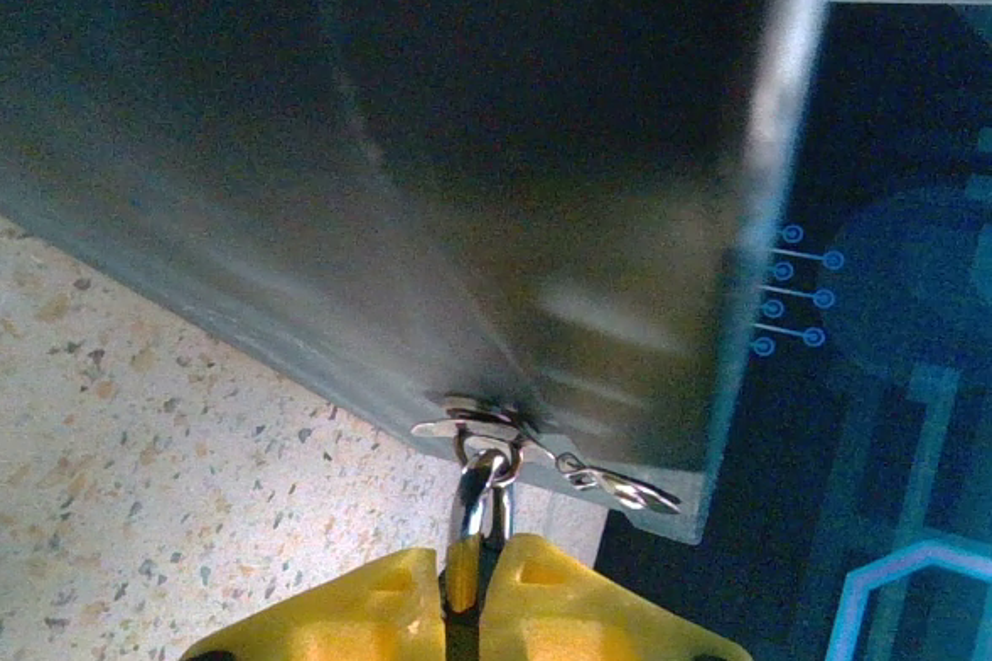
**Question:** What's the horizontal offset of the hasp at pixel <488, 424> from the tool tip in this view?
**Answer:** From here, 0.4 centimetres to the right.

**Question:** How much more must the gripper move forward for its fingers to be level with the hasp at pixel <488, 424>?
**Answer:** About 1.5 centimetres, forward only.

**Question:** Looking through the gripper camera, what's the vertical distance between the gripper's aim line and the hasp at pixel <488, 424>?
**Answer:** Nudge it 1.7 centimetres up.

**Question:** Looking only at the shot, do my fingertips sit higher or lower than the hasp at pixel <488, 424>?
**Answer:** The fingertips are lower in the shot.

